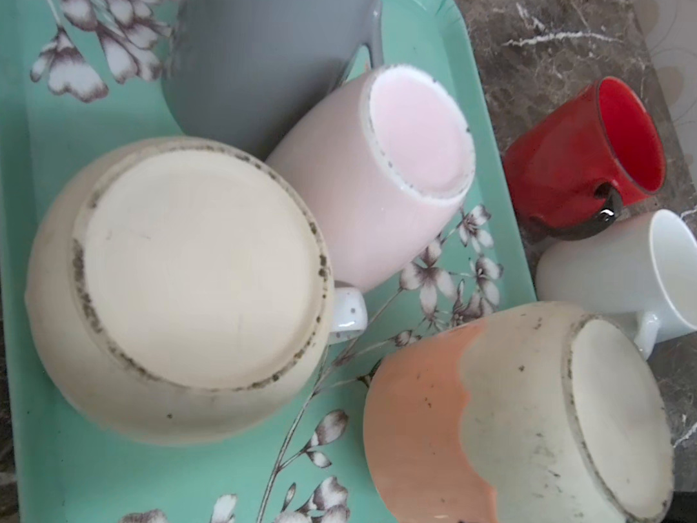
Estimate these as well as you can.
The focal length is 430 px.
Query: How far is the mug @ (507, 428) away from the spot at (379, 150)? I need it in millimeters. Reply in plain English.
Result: A straight line from the mug @ (507, 428) to the spot at (379, 150) would be 96 millimetres long.
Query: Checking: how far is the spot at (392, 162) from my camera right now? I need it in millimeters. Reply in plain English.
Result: The depth of the spot at (392, 162) is 149 millimetres.
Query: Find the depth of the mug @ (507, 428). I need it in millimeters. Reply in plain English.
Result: The image puts the mug @ (507, 428) at a depth of 140 millimetres.
